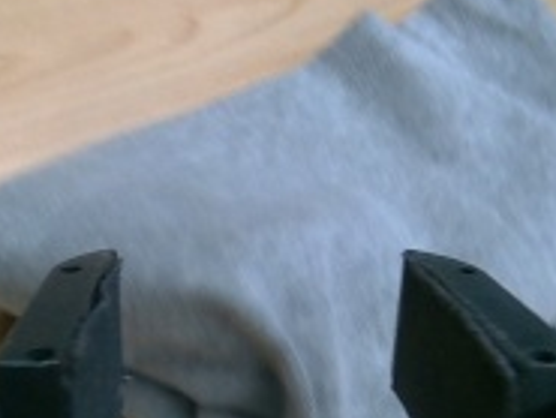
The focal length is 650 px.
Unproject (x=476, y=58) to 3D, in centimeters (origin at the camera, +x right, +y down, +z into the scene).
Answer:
(6.9, -5.2, 24.6)

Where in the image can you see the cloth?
(311, 205)

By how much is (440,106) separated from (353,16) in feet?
0.398

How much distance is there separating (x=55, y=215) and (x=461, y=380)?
0.097m

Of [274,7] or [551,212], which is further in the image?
[274,7]

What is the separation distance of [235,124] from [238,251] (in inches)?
2.67

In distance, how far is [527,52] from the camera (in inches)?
9.60

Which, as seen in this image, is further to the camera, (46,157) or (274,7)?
(274,7)

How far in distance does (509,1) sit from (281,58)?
89 mm

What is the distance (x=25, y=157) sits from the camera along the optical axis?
0.200 metres

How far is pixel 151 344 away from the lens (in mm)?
137

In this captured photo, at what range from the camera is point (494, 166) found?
21.7 centimetres

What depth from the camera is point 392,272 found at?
6.82 inches

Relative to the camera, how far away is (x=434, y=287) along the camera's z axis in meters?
0.093

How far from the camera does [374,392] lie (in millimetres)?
152

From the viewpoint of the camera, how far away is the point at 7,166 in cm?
19.5

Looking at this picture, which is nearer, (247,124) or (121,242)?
(121,242)

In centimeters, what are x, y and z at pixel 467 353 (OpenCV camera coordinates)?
(2.3, 1.8, 8.2)
